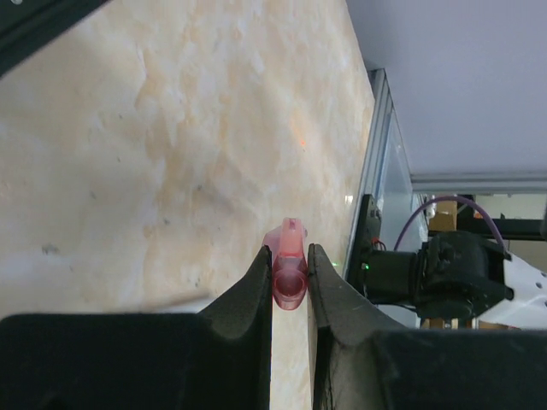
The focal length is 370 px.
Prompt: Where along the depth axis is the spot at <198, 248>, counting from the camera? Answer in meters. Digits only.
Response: 0.204

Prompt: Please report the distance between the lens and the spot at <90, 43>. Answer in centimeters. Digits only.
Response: 14.8

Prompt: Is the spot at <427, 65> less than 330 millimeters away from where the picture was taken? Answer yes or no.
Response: no

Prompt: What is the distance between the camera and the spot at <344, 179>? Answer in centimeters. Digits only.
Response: 41.5

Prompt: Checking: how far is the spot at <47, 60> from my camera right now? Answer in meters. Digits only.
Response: 0.134

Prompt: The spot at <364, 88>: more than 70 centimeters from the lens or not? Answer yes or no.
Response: no

